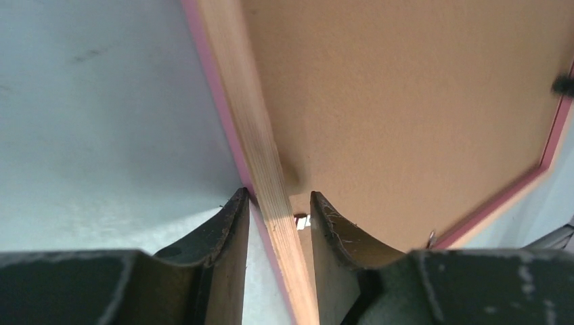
Q1. Relative to my gripper, is the brown sheet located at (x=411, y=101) on the left or the right?
A1. right

Q2. Quick check: fingertips to the brown sheet, along the approach axis, how far? A rough figure will do.
A2. 3 inches

